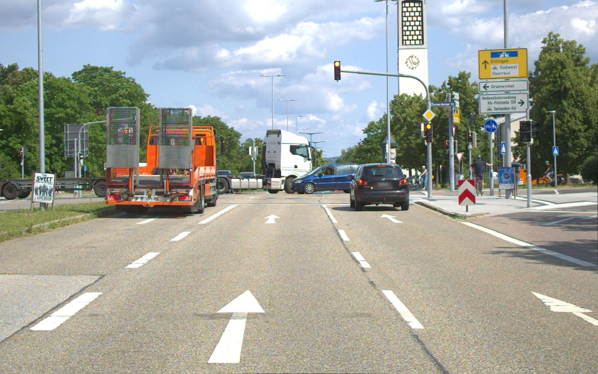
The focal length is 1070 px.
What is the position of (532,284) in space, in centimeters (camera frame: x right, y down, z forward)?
(311, 133, 1413)

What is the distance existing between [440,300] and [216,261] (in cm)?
565

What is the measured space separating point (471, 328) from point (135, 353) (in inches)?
132

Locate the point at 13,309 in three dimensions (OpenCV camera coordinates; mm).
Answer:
(-3020, 1341, 11372)

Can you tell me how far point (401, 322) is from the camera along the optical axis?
10.6 meters

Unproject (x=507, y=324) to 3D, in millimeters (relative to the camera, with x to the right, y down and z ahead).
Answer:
(2081, 1382, 10541)

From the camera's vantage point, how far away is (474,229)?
25204 mm

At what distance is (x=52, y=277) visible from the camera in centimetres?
1457

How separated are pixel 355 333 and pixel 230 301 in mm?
2636

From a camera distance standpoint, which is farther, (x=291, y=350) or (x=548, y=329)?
(x=548, y=329)

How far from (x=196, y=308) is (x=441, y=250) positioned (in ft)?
29.6

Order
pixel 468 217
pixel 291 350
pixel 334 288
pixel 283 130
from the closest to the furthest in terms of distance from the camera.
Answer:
pixel 291 350, pixel 334 288, pixel 468 217, pixel 283 130

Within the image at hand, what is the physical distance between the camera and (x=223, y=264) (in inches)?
657

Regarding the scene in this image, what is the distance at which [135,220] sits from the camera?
28.9 m

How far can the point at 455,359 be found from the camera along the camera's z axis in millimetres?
8706

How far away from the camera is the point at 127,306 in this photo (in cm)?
1172

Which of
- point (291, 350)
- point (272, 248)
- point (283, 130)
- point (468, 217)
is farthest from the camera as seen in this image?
point (283, 130)

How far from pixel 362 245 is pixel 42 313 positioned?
10235mm

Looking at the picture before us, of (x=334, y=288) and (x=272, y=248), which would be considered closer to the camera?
(x=334, y=288)

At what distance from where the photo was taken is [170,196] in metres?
31.0

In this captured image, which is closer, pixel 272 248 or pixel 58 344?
pixel 58 344

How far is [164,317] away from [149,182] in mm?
20526

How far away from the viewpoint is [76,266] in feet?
52.9
